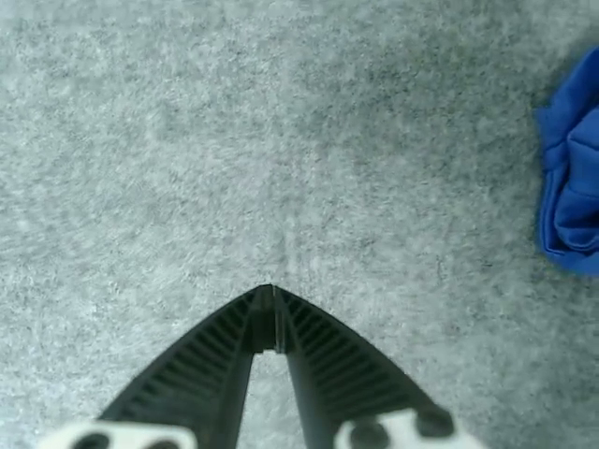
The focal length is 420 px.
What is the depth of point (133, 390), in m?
0.09
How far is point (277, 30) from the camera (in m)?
0.20
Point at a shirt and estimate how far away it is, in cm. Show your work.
Position in the image: (571, 186)
Endpoints: (567, 78), (567, 268)
Size in pixels = 268 - 78 = 190 px
Real size ≈ 8.7 cm
Depth = focal length * real size / size in pixels = 420 * 8.7 / 190 = 19.2 cm
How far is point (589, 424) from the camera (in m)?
0.22
